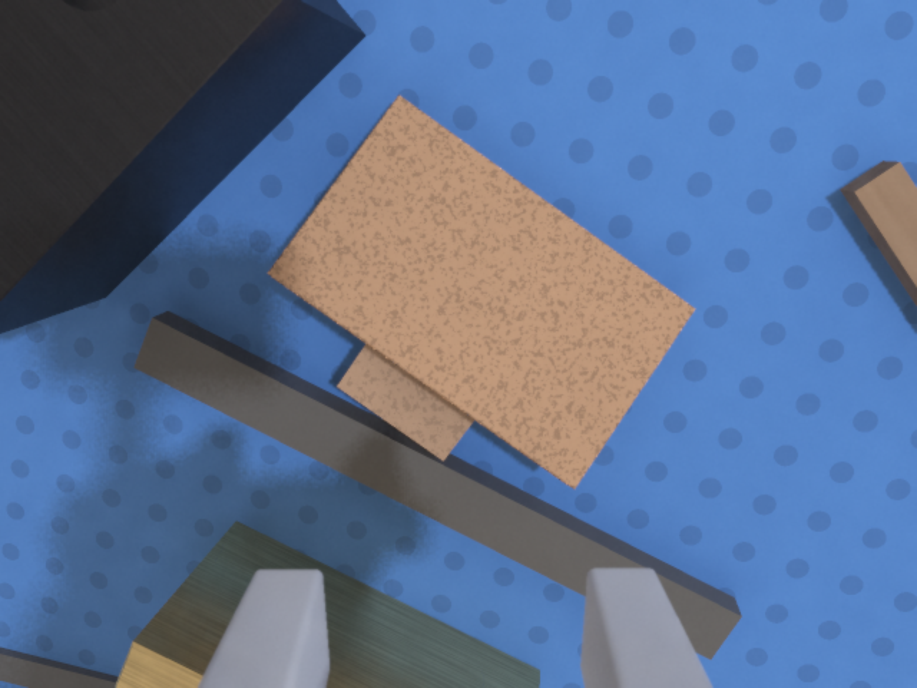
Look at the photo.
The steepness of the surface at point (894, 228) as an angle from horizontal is 0°.
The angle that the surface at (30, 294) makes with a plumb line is 0°.
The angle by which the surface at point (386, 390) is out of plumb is 90°.
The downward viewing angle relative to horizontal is 73°.
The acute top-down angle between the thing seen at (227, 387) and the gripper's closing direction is 26°.
